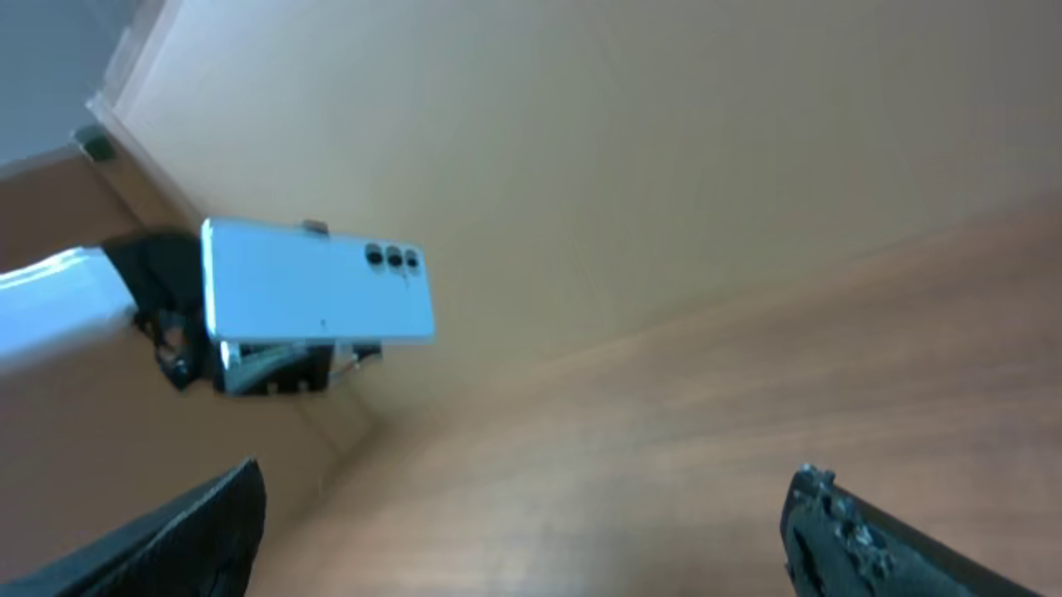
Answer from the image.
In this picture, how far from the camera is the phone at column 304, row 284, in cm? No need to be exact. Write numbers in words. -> Thirty-two centimetres
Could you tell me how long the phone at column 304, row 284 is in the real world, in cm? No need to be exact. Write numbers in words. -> Fourteen centimetres
